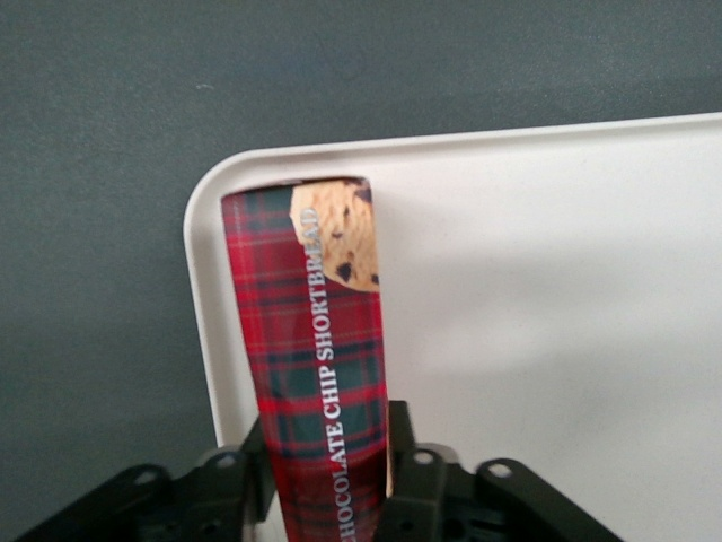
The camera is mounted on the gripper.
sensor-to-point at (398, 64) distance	191mm.
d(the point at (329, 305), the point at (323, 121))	110mm.
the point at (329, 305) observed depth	110mm.
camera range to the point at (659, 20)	201mm.
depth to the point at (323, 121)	191mm.
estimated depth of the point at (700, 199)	213mm.
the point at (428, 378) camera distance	210mm.
